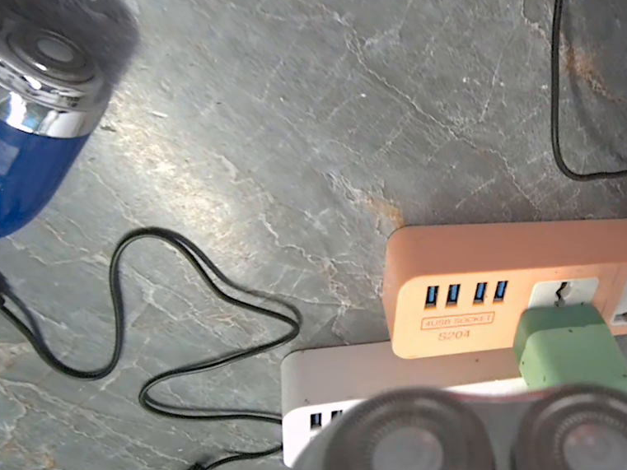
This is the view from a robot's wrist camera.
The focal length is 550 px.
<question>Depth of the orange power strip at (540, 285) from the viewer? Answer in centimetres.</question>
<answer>23.3</answer>
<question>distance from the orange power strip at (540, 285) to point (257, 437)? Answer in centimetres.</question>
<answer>17.9</answer>
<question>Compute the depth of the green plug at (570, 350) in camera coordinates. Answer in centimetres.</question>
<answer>22.2</answer>
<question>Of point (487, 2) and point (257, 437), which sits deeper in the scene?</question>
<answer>point (257, 437)</answer>
